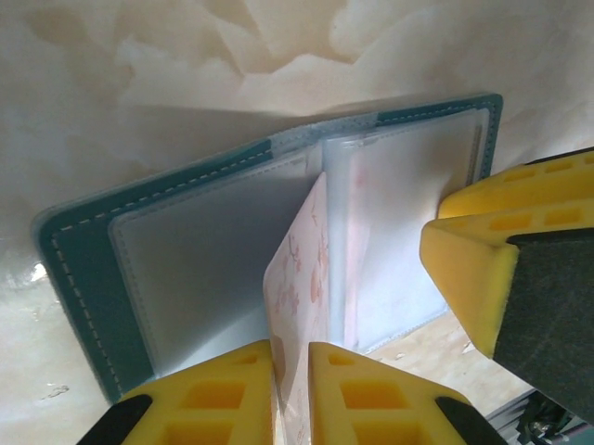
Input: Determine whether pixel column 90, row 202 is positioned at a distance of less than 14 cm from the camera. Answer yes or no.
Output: Yes.
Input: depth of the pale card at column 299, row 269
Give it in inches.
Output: 3.8 in.
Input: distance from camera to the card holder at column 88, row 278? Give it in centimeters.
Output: 9.8 cm.
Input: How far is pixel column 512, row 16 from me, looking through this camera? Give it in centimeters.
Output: 12.7 cm.
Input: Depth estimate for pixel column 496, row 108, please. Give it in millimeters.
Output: 139 mm.
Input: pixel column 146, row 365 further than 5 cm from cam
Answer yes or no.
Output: Yes.
